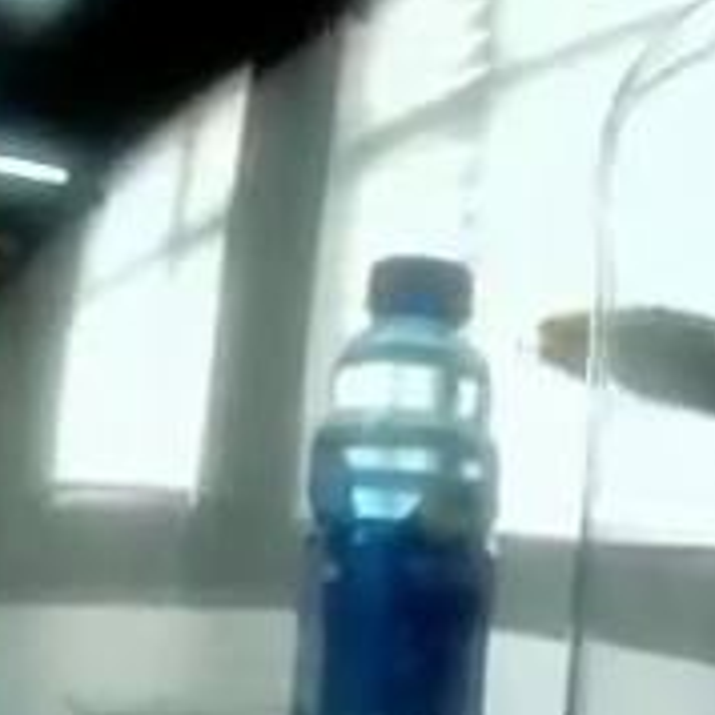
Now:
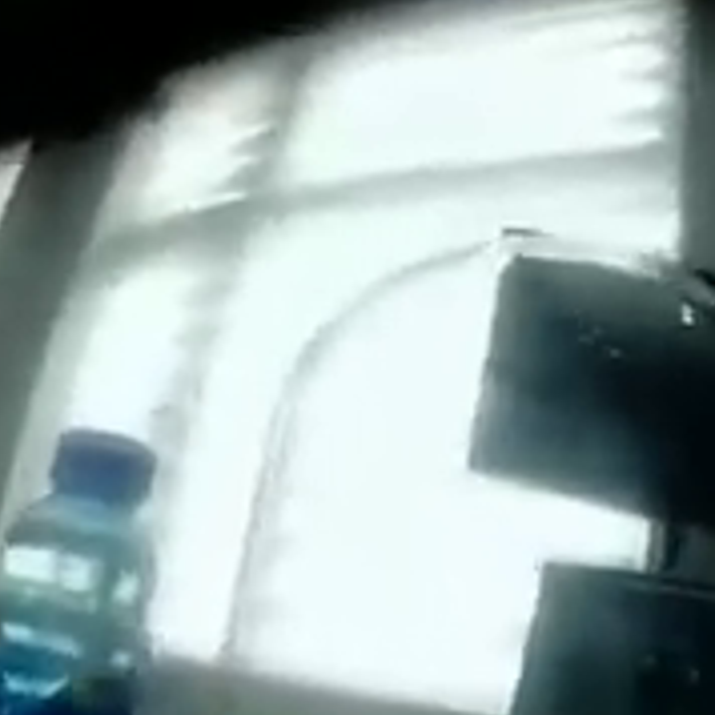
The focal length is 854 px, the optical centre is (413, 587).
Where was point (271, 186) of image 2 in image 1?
[503, 60]
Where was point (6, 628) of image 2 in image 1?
[350, 455]
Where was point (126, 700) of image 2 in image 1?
[480, 520]
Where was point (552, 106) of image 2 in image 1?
out of view
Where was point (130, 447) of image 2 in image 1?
[445, 267]
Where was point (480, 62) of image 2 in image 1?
out of view
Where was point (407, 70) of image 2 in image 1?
out of view
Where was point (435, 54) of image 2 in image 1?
out of view
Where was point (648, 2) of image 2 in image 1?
out of view
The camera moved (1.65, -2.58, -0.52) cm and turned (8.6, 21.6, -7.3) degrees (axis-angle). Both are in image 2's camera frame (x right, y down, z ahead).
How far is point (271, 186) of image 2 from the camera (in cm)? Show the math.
Match in image 1: (503, 60)
Lens distortion: too large to triangulate
Depth by eye ≈ 201.1 cm
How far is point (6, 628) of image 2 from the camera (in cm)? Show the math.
Match in image 1: (350, 455)
Lens distortion: too large to triangulate
Depth by eye ≈ 26.6 cm
